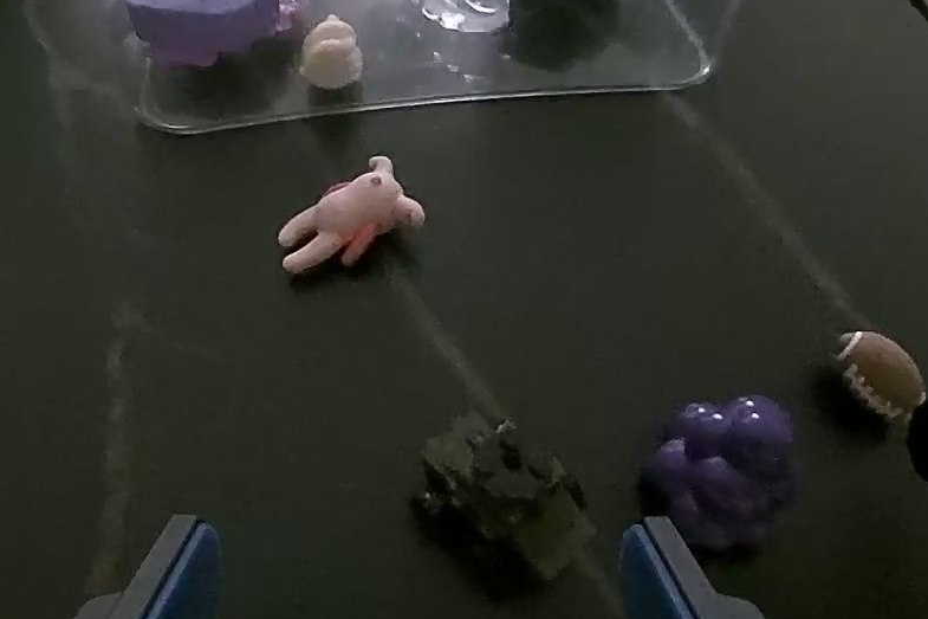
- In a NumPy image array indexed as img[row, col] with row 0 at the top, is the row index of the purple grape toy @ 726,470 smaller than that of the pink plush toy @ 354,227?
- no
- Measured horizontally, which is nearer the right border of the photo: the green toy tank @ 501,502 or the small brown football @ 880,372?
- the small brown football
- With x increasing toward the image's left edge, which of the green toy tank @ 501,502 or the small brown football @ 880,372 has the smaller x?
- the small brown football
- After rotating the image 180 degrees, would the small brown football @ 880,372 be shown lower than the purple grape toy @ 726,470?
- yes
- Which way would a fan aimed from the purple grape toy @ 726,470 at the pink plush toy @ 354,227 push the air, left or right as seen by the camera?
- left
